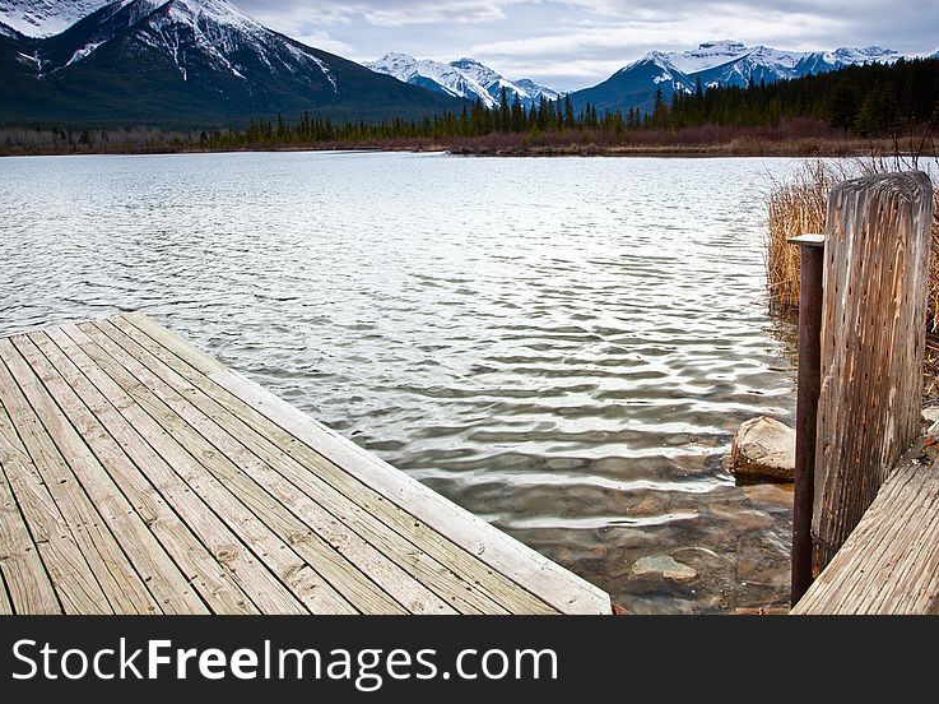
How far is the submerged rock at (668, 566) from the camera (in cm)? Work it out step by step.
Edges: (631, 565), (697, 574)
Physical size ≈ 37.6 cm
Apparent size = √((697 - 631)² + (574 - 565)²) = 67 px
Focal length ≈ 710 px
Depth = focal length · physical size / apparent size = 710 · 37.6 / 67 = 398.4 cm
